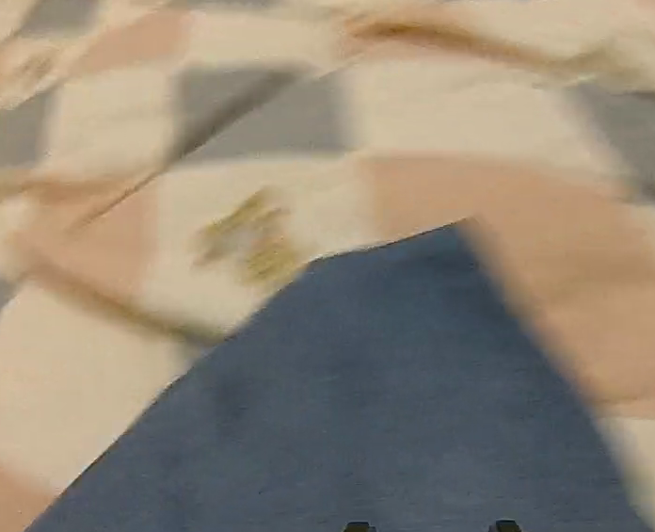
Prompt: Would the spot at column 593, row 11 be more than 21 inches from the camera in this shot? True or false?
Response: false

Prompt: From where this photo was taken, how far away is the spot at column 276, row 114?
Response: about 15.6 inches

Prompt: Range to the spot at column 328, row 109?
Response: about 15.1 inches

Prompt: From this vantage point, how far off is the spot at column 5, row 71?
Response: about 24.9 inches

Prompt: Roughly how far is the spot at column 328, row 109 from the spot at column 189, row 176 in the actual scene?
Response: about 3.3 inches

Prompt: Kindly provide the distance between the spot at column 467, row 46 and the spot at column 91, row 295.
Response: about 9.7 inches

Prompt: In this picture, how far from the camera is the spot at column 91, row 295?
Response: about 13.6 inches

